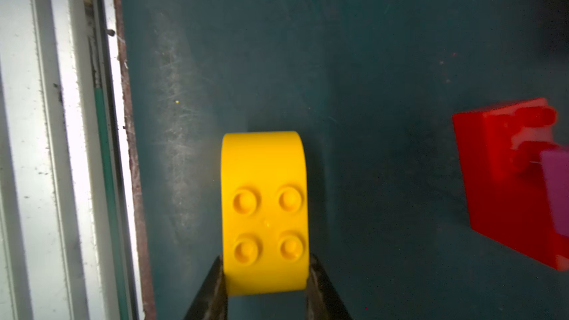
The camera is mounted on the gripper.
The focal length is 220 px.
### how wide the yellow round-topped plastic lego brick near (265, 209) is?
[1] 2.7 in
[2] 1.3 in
2

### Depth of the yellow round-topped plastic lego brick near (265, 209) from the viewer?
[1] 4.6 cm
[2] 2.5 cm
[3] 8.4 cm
3

